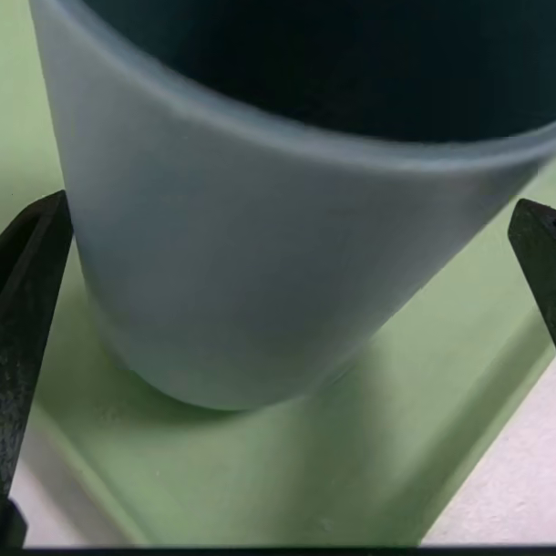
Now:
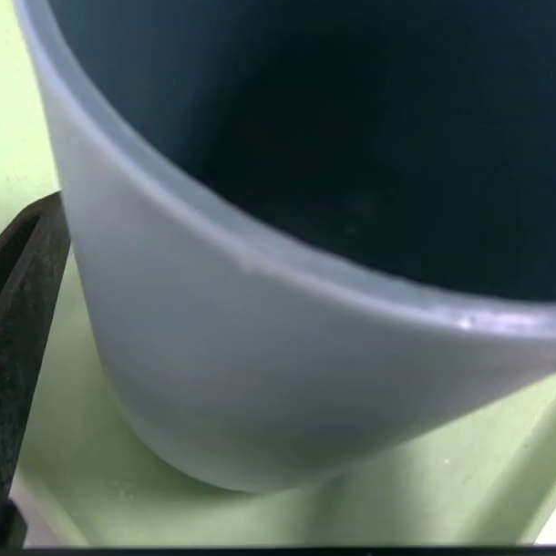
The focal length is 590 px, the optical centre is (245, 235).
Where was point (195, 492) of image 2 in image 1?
[185, 414]
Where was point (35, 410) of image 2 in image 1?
hidden
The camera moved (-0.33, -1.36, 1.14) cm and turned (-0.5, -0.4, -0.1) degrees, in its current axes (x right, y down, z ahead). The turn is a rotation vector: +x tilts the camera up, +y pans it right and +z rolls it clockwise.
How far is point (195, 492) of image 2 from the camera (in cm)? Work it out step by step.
In image 1: (185, 414)
Lens distortion: small
Without the rotation = (185, 414) rotated by (0.5, 0.4, 0.1) degrees = (189, 408)
Shift in y = 408 - 492 = -84 px
Pixels from centre = 408 - 235 = 173 px
Depth = (focal length * move down - pixels from centre * move ahead) / shift = (590 * (-1.36) - 173 * 1.14) / (-84) = (-802.4 - 197.22) / (-84) = -999.62 / (-84) = 11.9 cm
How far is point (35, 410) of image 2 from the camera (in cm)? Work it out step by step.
In image 1: hidden, so can't triangulate
Depth ≈ 12.7 cm
